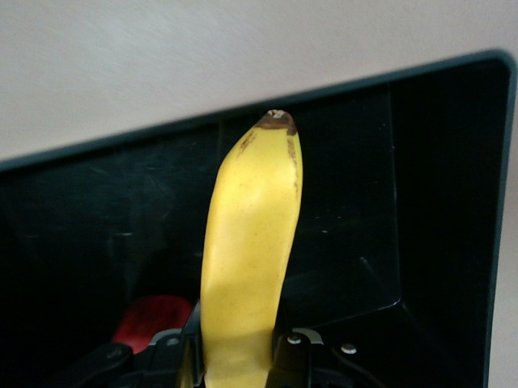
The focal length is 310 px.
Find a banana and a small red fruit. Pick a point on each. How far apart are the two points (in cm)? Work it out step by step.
Banana: pixel (248, 242), depth ≈ 11.2 cm
Small red fruit: pixel (154, 319), depth ≈ 23.9 cm
Offset in the image plane ≈ 10.9 cm
Depth offset = 23.9 − 11.2 = 12.7 cm
Distance = √(offset in the image plane² + depth offset²) = √(10.9² + 12.7²) = 16.7 cm
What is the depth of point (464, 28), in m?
0.23
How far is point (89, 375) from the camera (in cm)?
9.7
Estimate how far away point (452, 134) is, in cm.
19.9
